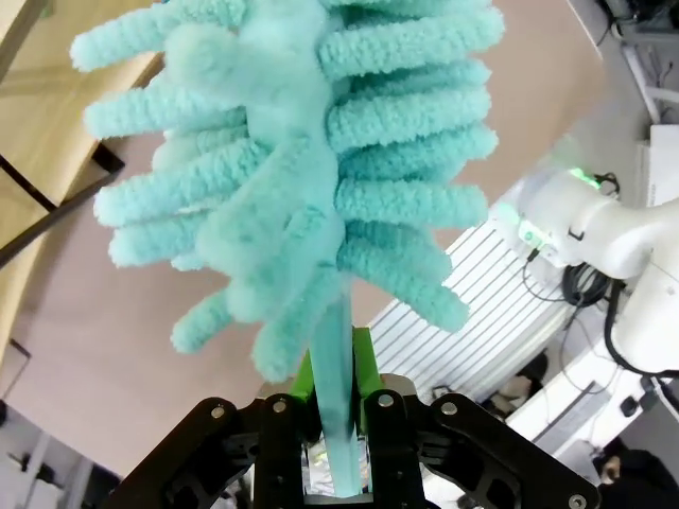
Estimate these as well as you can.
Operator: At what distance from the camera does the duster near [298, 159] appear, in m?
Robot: 0.077
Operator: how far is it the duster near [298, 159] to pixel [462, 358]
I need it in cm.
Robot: 82.7
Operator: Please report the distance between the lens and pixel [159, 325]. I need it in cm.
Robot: 51.5
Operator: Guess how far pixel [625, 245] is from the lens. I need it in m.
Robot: 0.434
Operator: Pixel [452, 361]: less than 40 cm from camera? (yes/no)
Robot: no
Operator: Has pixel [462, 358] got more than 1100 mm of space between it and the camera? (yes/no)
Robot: no
